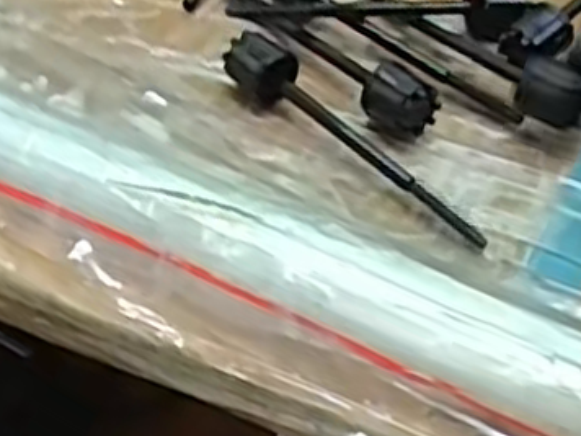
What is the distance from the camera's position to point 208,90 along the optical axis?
0.945 ft

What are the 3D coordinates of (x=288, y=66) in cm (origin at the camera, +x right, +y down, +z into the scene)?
(-0.1, -4.0, 28.1)

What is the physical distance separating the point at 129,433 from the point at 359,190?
14.8 cm

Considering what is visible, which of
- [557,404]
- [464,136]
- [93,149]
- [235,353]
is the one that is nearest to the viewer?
[557,404]

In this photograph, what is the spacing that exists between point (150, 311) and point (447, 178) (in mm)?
85

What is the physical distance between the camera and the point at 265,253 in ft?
0.726

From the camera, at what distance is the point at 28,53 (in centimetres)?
29.0

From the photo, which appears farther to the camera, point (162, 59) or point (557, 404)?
point (162, 59)

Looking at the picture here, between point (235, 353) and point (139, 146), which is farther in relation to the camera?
point (139, 146)

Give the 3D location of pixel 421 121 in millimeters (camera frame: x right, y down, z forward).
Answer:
(33, -24, 273)

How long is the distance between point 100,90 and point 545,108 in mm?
115

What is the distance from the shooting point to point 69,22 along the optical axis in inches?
12.19

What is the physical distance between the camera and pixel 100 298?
22.9 centimetres

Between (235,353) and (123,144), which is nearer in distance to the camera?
(235,353)

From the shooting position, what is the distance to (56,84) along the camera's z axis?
0.909 feet

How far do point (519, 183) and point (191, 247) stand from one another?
8.8cm

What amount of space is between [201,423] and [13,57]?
148 millimetres

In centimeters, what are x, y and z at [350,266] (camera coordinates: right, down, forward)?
(1.2, 1.0, 21.8)

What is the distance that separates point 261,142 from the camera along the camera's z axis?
27.4cm

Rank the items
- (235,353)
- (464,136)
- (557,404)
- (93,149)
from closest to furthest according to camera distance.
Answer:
1. (557,404)
2. (235,353)
3. (93,149)
4. (464,136)

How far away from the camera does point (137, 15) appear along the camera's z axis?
1.026 feet

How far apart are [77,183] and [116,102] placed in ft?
0.135

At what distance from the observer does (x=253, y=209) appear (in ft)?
0.746
